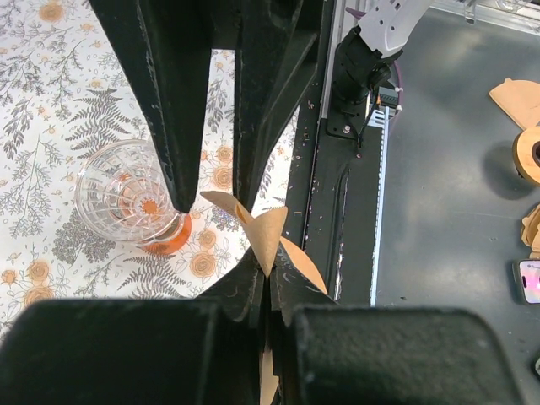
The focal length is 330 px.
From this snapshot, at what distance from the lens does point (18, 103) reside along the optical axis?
1.754ft

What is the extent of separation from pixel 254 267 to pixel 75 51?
2.103 feet

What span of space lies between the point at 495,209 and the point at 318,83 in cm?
40.9

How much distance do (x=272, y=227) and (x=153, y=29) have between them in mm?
74

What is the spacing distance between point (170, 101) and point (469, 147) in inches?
26.55

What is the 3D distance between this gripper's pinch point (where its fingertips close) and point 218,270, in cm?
38.5

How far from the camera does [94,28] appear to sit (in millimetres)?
586

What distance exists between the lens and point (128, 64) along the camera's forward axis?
106mm

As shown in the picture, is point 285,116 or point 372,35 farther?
point 372,35

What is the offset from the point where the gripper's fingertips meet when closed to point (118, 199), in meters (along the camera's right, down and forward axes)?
(-0.167, -0.026, 0.214)

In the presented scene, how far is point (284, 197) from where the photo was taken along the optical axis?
1.839ft

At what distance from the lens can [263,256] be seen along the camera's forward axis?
0.373 feet

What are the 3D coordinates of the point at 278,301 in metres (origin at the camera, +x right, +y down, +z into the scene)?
(0.002, 0.023, 0.080)

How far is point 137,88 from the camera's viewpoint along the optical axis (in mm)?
110

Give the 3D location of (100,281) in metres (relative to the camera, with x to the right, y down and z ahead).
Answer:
(-0.255, 0.113, 0.488)

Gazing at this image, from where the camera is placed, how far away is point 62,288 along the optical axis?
18.85 inches

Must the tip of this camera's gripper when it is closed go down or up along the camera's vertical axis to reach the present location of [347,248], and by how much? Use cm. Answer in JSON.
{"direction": "down", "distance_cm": 5.3}

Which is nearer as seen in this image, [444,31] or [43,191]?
[43,191]

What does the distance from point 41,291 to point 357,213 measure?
506 millimetres

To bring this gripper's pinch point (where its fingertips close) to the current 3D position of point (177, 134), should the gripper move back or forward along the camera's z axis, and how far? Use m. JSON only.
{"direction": "back", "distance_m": 0.026}

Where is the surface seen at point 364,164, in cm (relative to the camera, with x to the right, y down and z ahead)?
(16.9, -7.5, 59.4)

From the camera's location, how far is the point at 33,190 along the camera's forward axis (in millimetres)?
506

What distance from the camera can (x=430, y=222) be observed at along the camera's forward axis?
58.5 cm

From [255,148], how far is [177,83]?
0.037 m

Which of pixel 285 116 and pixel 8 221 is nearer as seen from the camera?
pixel 285 116

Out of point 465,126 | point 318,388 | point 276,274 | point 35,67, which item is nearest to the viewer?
point 318,388

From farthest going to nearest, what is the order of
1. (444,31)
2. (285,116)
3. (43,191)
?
(444,31)
(43,191)
(285,116)
